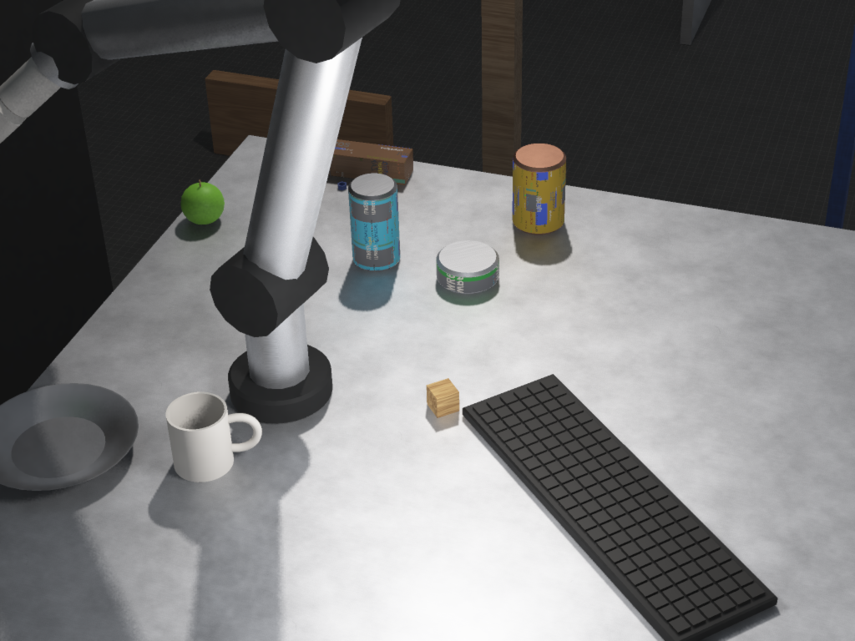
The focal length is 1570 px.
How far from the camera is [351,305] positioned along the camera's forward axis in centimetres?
209.0

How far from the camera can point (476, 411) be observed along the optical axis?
188.2 centimetres

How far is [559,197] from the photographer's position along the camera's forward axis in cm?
218.5

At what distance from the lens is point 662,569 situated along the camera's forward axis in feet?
5.46

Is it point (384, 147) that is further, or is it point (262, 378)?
point (384, 147)

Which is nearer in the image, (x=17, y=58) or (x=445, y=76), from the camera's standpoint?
(x=17, y=58)

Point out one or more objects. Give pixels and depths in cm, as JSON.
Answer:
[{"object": "plate", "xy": [63, 436], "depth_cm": 188.4}]

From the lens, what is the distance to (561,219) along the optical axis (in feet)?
7.26

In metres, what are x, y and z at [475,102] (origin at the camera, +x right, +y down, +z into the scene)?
(0.137, -0.622, 4.480)

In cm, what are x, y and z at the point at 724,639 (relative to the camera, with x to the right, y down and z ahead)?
(30.3, 32.6, 160.6)

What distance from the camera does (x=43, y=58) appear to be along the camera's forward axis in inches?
76.93

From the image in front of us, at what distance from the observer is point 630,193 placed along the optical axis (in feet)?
13.35

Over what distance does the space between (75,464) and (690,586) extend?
2.376 ft

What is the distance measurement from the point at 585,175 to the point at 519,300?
2.10 metres

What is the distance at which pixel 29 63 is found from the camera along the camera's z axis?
198.0 cm

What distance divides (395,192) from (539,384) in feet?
1.16

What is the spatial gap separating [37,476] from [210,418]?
211mm
